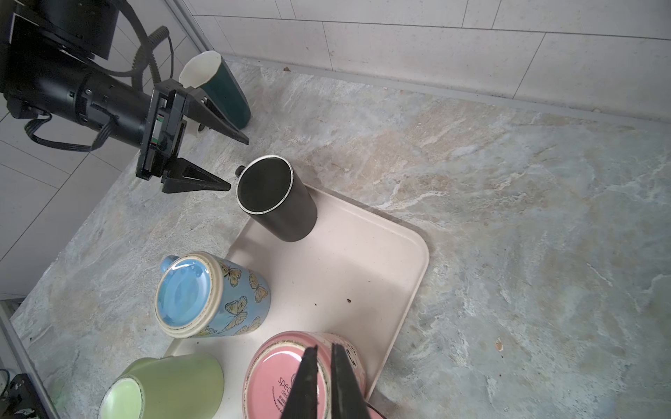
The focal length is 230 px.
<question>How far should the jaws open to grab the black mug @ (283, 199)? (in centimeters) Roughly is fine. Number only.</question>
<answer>7</answer>
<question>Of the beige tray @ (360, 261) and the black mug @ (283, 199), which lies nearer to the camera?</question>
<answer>black mug</answer>
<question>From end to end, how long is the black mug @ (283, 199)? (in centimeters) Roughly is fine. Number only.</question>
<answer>12</answer>
